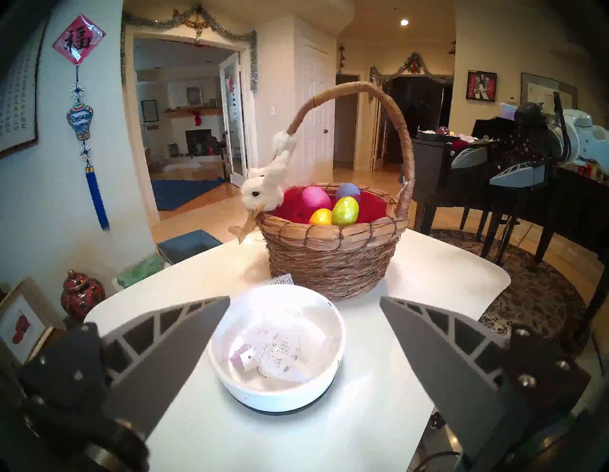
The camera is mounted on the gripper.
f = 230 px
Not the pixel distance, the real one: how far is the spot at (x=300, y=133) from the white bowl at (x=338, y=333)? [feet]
10.5
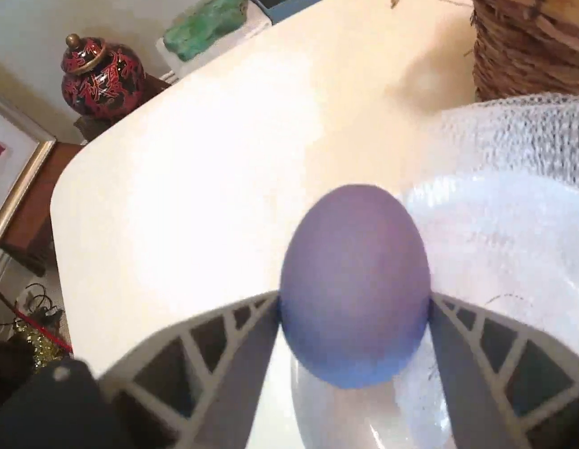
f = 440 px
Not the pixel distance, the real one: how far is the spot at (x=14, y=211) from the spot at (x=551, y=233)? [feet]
3.8
